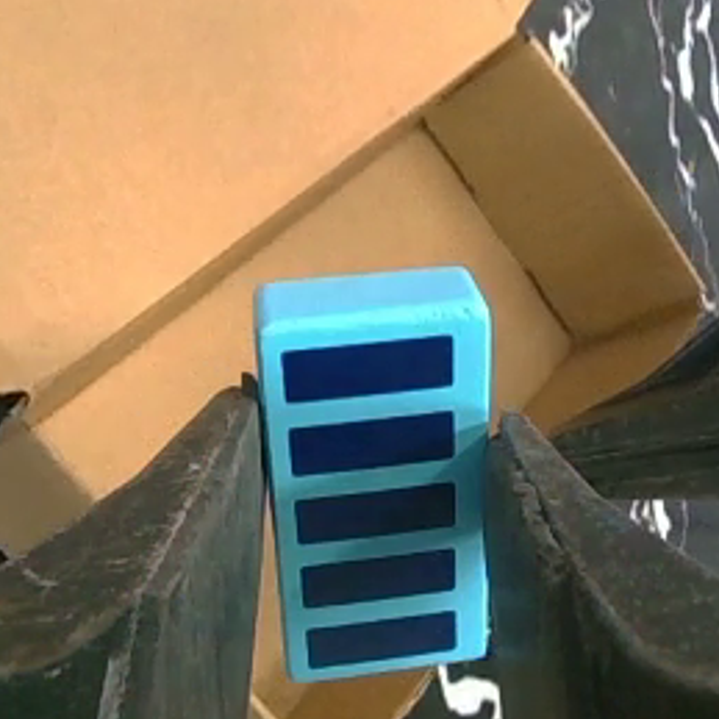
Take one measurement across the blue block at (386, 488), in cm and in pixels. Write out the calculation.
Real size: about 5.6 cm
Endpoints: (367, 276), (402, 666)
Size in pixels = sqrt((402 - 367)^2 + (666 - 276)^2) = 392 px
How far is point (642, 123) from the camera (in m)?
0.443
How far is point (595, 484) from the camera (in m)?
0.244
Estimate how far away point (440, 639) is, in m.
0.153
